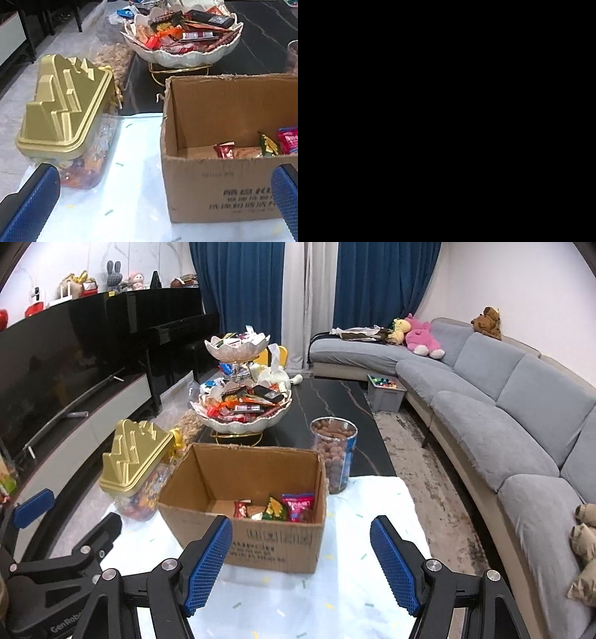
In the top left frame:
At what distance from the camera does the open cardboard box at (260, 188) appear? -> 280mm
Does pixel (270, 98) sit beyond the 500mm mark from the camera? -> no
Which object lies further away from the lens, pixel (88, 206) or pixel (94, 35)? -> pixel (94, 35)
